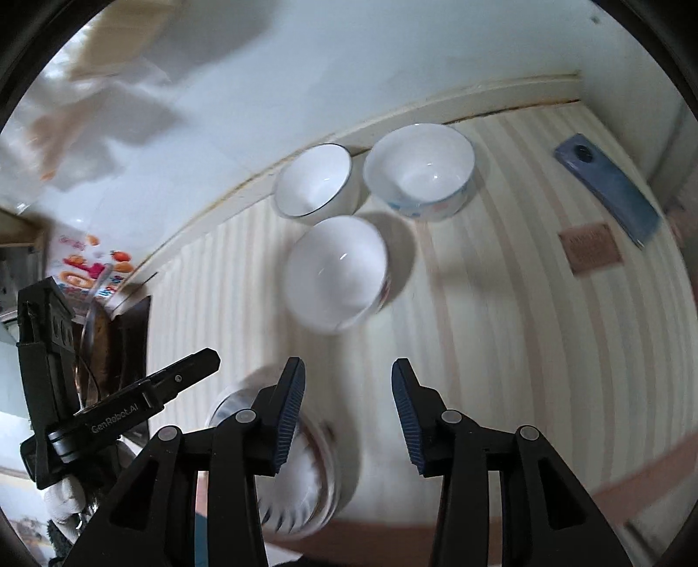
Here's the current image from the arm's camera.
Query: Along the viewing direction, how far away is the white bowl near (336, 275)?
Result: 31.2 cm
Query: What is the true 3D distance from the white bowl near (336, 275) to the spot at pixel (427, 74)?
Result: 28.1 cm
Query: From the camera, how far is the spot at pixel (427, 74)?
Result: 23.6 cm
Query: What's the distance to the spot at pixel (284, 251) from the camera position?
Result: 36.1 cm
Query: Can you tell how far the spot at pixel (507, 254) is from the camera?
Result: 23.0 cm
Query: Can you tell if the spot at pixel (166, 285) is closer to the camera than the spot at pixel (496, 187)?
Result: No
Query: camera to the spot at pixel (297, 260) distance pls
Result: 28.4 cm
